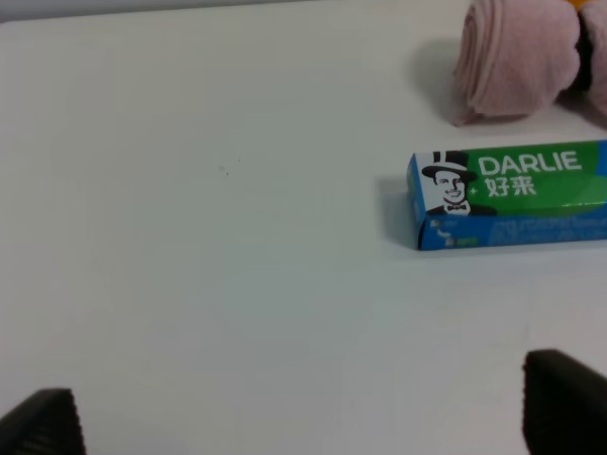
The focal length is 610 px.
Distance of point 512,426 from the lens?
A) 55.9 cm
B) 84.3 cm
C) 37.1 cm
C

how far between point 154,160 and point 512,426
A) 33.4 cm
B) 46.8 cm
A

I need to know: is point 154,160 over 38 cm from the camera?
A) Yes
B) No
A

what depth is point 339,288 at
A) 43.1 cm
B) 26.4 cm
A

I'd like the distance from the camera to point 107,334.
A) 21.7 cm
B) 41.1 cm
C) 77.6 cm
B

